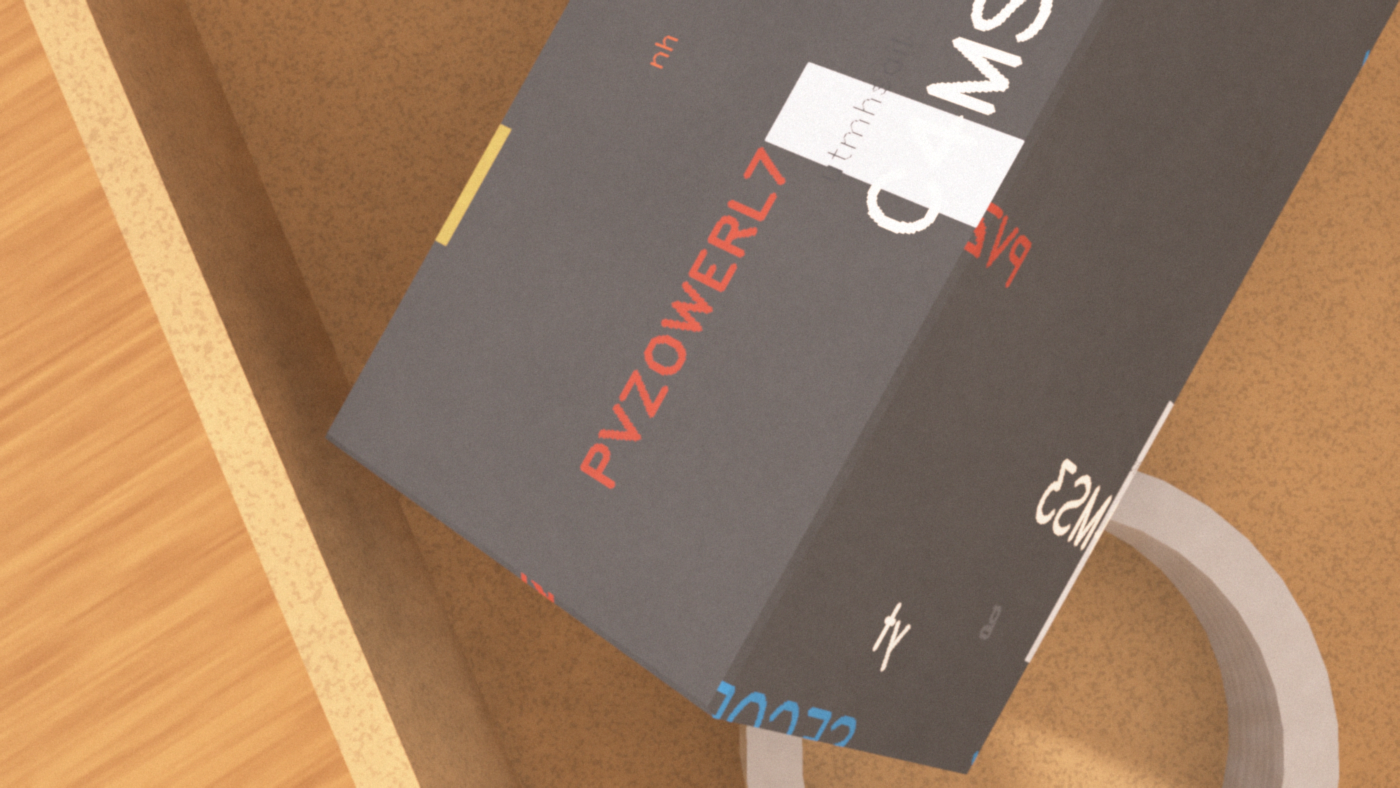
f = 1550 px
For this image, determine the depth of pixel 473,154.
Around 10.6 inches.
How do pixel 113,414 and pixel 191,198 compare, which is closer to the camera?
The closer one is pixel 191,198.
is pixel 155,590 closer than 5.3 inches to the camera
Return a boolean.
False
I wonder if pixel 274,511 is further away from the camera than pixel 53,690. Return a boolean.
False
